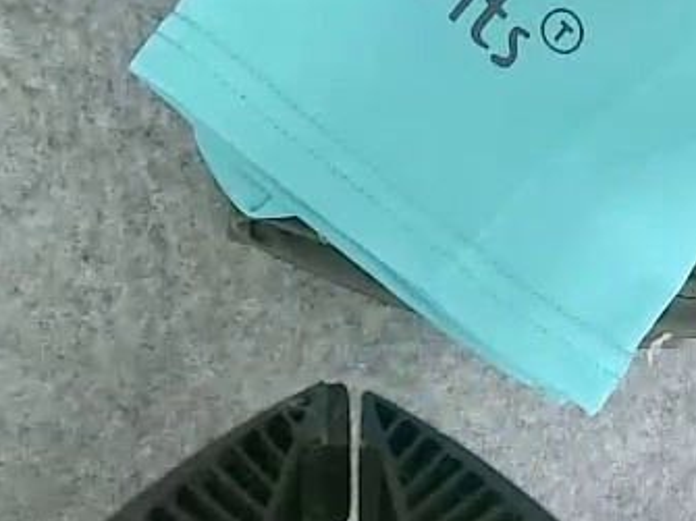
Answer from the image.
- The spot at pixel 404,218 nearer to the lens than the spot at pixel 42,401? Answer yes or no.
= Yes
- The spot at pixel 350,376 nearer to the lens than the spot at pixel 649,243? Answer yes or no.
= No
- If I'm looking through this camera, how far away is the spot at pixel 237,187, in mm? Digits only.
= 232
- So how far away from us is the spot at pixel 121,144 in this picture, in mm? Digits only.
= 264
